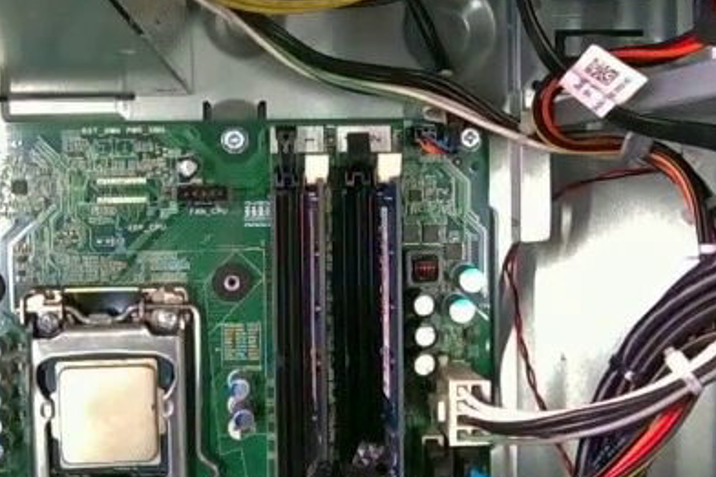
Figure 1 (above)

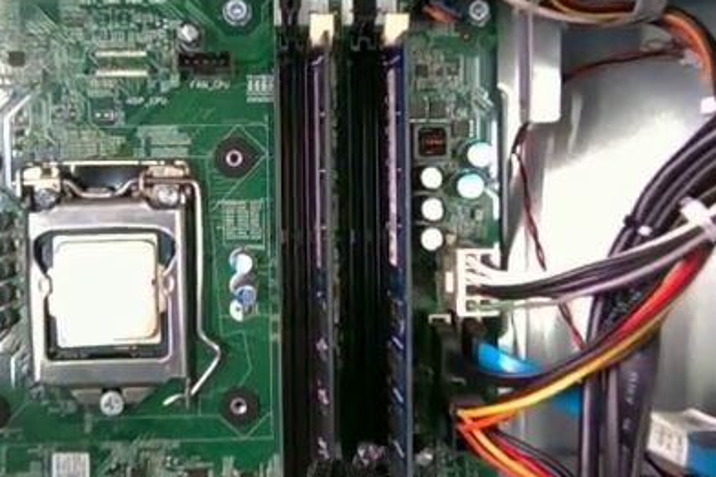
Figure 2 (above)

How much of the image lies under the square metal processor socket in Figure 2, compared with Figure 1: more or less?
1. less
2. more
2.
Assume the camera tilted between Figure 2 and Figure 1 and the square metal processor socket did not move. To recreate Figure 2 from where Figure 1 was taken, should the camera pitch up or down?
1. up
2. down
2.
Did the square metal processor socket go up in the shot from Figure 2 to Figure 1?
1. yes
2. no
2.
